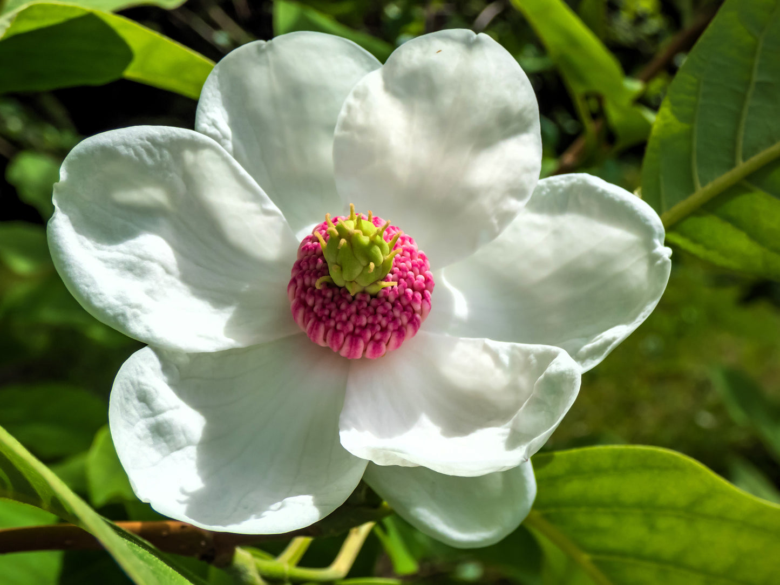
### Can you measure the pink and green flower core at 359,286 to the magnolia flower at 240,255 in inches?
0.8 in.

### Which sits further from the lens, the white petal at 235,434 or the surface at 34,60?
The surface at 34,60.

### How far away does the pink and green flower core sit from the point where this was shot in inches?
6.9 in.

